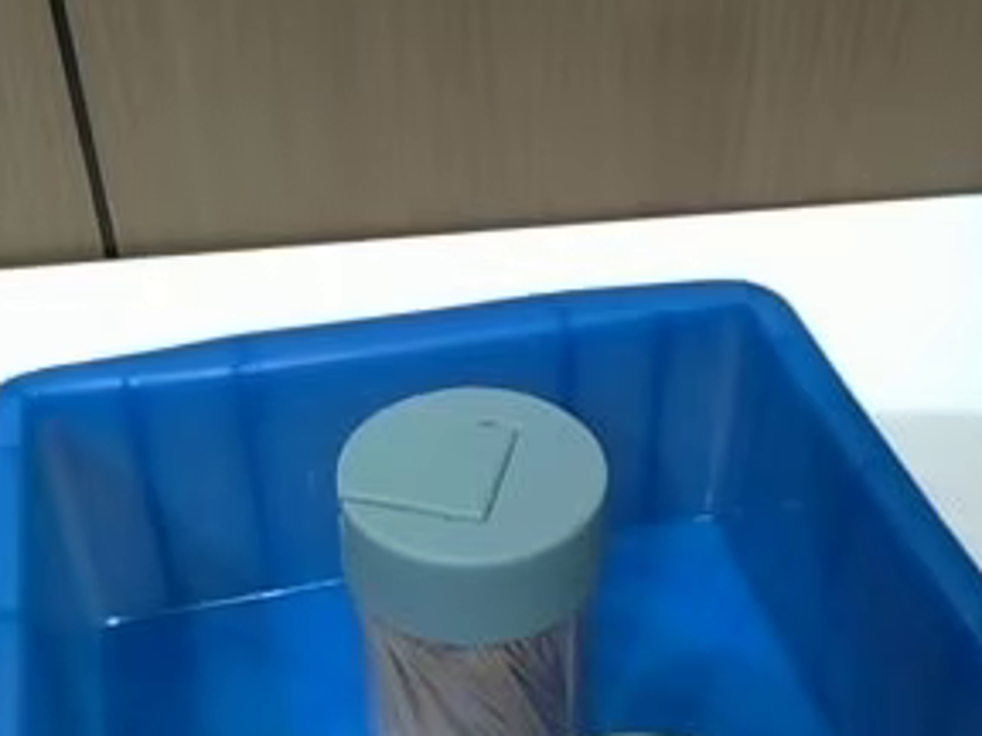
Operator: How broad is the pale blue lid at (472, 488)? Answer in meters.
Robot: 0.045 m.
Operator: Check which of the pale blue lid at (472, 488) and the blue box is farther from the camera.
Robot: The blue box.
